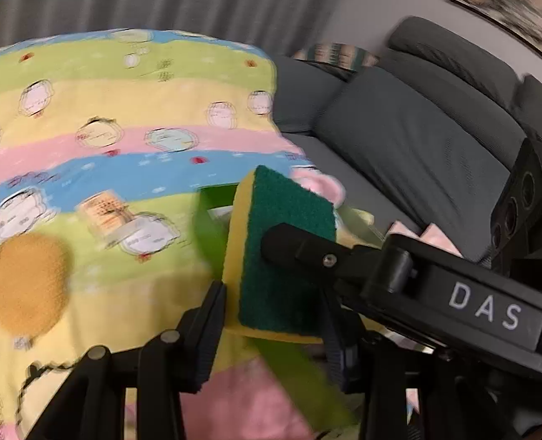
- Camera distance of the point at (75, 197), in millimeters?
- 277 millimeters
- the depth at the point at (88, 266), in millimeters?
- 225 millimeters
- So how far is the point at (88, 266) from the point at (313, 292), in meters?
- 0.245 meters
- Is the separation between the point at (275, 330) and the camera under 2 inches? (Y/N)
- N
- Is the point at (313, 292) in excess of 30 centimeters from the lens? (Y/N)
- N
